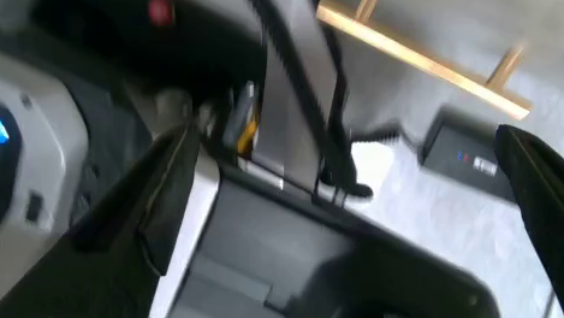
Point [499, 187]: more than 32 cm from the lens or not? yes
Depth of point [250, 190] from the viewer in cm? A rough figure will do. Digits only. 28
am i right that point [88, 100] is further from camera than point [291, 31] no
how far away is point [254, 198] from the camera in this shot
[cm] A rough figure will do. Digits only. 28
